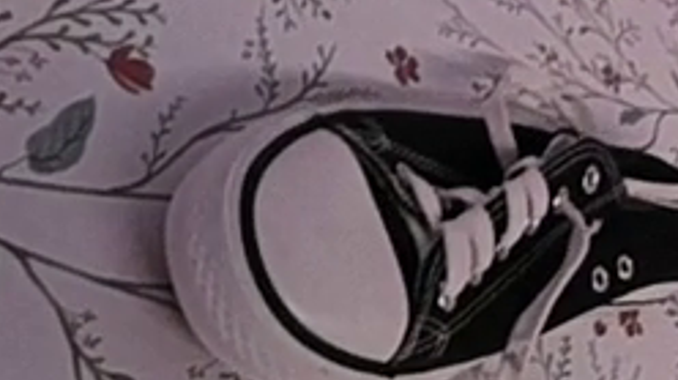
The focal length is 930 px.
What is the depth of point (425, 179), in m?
0.276
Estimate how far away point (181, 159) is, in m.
0.274
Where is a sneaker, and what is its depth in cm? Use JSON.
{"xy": [367, 250], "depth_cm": 24.8}
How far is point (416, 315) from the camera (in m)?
0.251
